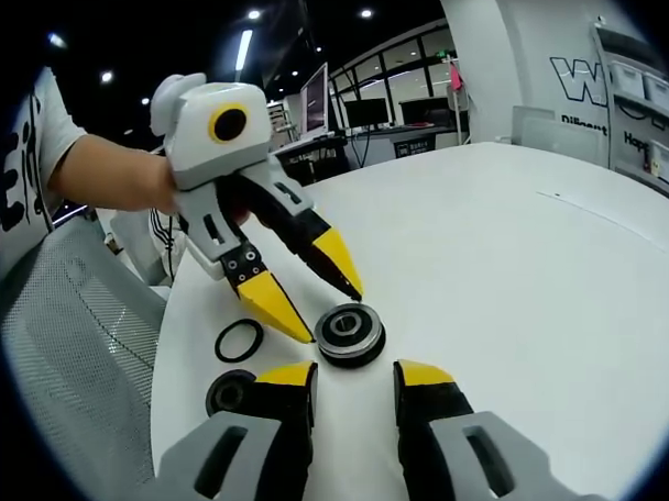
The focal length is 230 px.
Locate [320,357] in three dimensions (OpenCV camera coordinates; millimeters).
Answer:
(-10, 70, 140)

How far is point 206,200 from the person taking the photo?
138 mm

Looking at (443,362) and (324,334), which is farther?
(324,334)

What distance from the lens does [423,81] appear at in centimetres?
277.9

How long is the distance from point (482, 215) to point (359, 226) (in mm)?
161

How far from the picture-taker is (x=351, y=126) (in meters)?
2.306

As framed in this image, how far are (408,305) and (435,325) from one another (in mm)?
27

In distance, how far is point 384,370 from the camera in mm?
121

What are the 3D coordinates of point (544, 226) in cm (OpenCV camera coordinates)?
(24.6, -2.9, 19.2)

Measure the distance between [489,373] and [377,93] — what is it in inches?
186.80

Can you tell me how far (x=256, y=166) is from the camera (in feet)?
0.544

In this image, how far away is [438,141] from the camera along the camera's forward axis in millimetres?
1976

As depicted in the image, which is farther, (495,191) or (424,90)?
(424,90)

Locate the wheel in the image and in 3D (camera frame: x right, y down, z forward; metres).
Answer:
[350,333], at (0.009, 0.048, 0.130)

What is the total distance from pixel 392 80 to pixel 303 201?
14.522 feet

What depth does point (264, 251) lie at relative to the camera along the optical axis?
0.302 m

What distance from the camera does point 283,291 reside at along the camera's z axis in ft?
0.414

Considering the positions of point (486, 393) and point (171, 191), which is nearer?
point (486, 393)
